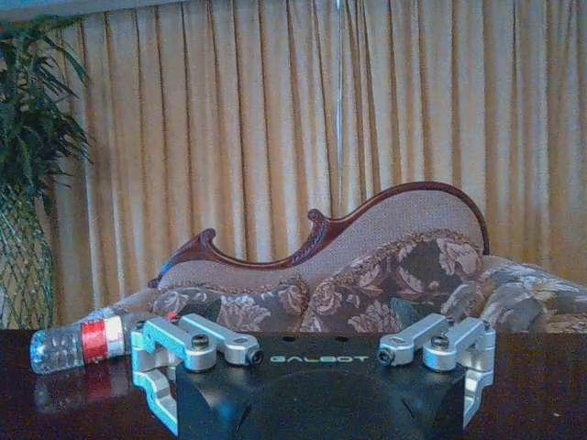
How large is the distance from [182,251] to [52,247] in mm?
1309

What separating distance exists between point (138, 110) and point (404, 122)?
175.4cm

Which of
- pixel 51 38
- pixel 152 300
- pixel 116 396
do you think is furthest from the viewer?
pixel 51 38

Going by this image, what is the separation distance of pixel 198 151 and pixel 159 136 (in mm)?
298

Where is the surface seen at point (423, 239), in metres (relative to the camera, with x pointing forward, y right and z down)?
(1.481, 0.551, 0.070)

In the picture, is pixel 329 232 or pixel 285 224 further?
pixel 285 224

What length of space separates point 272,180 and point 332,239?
730 mm

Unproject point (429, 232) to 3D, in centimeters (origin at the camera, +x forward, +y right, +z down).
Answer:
(149.0, 58.2, 4.0)

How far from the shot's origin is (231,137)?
2.339m

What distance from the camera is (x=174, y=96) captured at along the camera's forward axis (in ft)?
7.814

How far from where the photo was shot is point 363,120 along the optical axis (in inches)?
88.15

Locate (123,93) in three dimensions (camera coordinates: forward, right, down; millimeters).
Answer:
(2422, -1131, -877)

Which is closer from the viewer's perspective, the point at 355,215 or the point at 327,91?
the point at 355,215

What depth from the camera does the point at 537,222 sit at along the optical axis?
84.52 inches

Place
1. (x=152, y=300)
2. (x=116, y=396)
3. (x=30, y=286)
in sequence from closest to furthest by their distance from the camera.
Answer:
(x=116, y=396), (x=152, y=300), (x=30, y=286)

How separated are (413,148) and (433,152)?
126mm

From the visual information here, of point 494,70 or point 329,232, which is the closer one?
point 329,232

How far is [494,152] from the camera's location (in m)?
2.174

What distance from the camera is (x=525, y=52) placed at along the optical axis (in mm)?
2119

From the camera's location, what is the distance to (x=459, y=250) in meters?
1.447

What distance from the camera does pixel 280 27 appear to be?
7.415ft

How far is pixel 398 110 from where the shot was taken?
223.3 centimetres

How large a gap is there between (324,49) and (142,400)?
7.377 ft
